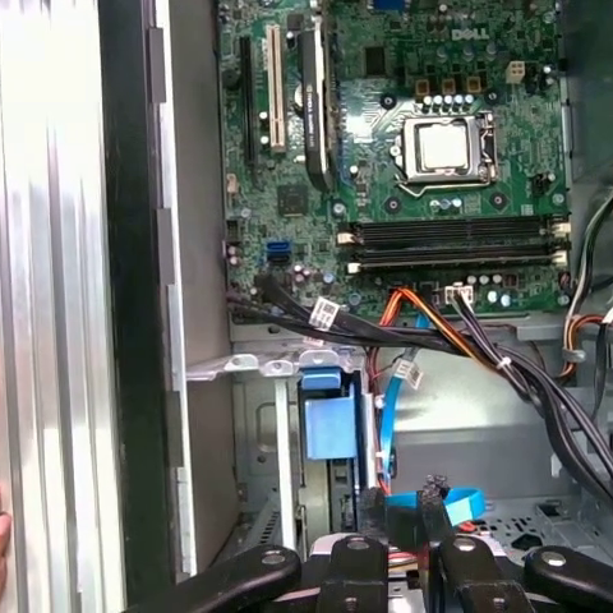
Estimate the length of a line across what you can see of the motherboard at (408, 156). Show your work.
Physical size ≈ 24.3 cm
Opposite edges: (225, 160), (562, 153)
Size in pixels = √((562 - 225)² + (160 - 153)²) = 337 px
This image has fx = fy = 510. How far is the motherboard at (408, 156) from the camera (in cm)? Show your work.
Distance from the camera = focal length · physical size / size in pixels = 510 · 24.3 / 337 = 36.8 cm
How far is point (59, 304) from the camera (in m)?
0.38
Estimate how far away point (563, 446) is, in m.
0.26
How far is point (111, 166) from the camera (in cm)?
20.3
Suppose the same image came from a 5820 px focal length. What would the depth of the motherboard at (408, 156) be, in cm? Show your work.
Distance from the camera = focal length · physical size / size in pixels = 5820 · 24.3 / 337 = 419.7 cm
